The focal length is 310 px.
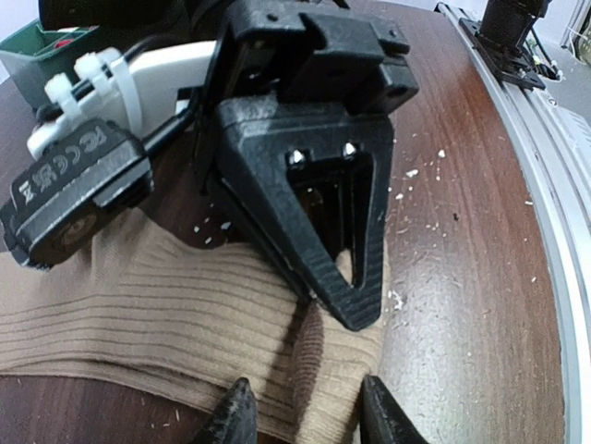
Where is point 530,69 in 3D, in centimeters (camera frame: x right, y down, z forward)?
(26.7, -18.9, 26.5)

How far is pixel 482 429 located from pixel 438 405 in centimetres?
2.5

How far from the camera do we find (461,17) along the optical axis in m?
0.400

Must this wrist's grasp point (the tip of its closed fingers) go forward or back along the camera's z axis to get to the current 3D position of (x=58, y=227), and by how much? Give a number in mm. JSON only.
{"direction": "back", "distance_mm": 26}

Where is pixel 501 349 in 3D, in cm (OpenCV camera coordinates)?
(9.3, 5.6, 11.9)

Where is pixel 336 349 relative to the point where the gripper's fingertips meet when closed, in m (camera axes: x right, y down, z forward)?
(0.010, -0.013, 0.006)

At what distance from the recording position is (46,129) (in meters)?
0.065

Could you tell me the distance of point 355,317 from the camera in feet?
0.346

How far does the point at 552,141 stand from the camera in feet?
0.684

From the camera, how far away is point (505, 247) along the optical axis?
150mm

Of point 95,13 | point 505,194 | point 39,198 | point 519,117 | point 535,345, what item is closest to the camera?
point 39,198

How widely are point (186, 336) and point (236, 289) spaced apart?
29 millimetres

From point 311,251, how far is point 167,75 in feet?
0.242

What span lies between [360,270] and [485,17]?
0.390 metres

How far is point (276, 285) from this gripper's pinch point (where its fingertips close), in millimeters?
47

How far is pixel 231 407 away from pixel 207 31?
13.5 centimetres

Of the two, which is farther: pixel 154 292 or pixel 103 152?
pixel 154 292

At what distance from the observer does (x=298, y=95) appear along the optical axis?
9.1 centimetres

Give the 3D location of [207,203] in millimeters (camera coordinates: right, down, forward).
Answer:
(-53, -15, 163)

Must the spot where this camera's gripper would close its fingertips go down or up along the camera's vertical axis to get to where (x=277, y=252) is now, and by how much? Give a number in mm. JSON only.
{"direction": "up", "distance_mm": 44}

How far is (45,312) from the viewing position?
0.396 ft

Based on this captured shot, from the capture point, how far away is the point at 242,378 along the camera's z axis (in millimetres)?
91

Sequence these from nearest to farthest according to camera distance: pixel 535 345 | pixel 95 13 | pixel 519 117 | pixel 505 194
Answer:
1. pixel 95 13
2. pixel 535 345
3. pixel 505 194
4. pixel 519 117

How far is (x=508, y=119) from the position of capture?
22.1cm

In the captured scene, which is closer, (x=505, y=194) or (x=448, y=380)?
(x=448, y=380)

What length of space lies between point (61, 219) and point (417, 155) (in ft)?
0.623
